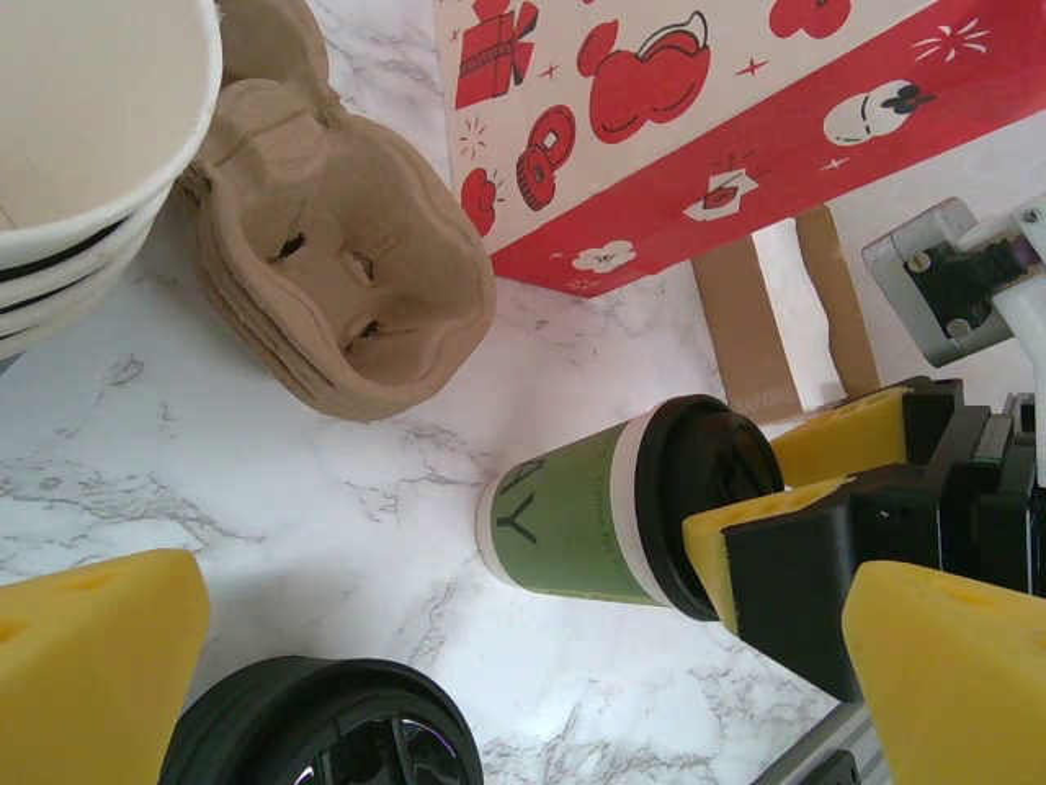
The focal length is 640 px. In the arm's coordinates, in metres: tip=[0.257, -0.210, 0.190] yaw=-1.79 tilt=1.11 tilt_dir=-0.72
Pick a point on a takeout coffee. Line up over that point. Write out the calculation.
Takeout coffee: pixel (613, 507)
Where the gripper would land: (164, 614)
Offset right in the picture ≈ 0.121 m
Offset up in the picture ≈ 0.041 m
Picture right, in the arm's axes = (cos(yaw), sin(yaw)) = (cos(-1.79), sin(-1.79)) = (-0.217, -0.976)
Picture up, in the arm's axes = (-sin(yaw), cos(yaw)) = (0.976, -0.217)
Move = offset right × picture right + offset up × picture up = 0.121 × (-0.217, -0.976) + 0.041 × (0.976, -0.217) = (0.014, -0.127) m
New position = tip + move = (0.257, -0.210) + (0.014, -0.127) = (0.271, -0.337) m
Length of the move = √(0.014² + (-0.127)²) = 0.128 m
Lined up before moving (within 0.02 m)? 0.128 ≥ 0.02, so no
